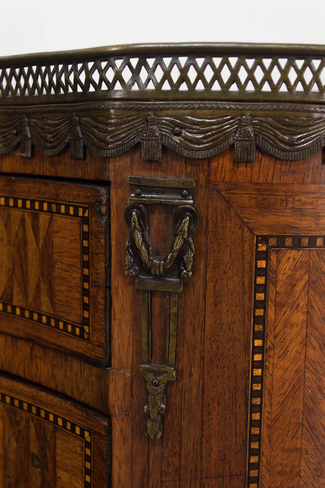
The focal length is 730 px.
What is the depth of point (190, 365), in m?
0.472
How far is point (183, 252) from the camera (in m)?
0.458
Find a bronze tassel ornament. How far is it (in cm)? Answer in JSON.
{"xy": [245, 141], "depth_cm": 44.3}
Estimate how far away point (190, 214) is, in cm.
45.5
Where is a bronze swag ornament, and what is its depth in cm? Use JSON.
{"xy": [159, 275], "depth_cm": 46.4}
